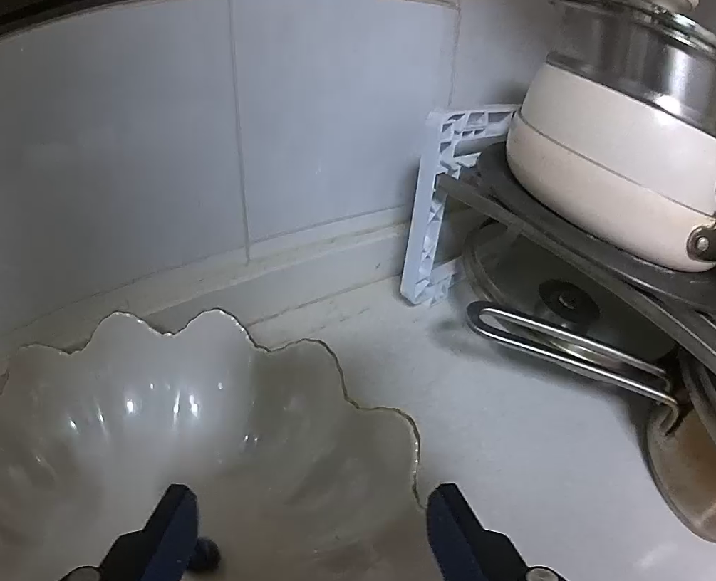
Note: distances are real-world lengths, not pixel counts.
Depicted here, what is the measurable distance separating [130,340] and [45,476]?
0.101m

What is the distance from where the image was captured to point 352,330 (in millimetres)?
345

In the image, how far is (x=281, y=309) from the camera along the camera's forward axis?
13.87 inches

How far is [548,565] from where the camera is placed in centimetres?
20.1

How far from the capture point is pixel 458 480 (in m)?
0.245

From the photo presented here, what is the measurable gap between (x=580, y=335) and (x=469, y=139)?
151 mm

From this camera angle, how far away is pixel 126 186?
0.240m

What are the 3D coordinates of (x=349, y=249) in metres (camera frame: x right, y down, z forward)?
(-0.007, -0.034, 0.364)

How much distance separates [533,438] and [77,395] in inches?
11.72

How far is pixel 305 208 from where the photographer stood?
33.2 centimetres

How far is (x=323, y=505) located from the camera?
0.670 feet

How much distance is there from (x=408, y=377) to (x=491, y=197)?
13.8 cm

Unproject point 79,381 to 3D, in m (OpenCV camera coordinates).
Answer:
(-0.162, 0.048, 0.215)

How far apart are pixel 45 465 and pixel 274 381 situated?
152 millimetres

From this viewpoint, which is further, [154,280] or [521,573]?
[154,280]

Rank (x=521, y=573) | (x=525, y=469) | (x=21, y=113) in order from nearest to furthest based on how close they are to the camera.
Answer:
(x=521, y=573)
(x=21, y=113)
(x=525, y=469)

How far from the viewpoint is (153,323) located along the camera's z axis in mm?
285

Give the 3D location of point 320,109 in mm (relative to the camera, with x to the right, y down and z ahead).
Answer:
(-23, -129, 292)

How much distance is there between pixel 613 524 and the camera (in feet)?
0.728

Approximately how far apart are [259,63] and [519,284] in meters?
0.267

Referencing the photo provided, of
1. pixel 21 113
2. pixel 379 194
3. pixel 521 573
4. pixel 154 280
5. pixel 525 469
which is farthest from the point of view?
pixel 379 194

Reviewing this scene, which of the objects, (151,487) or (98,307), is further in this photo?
(98,307)
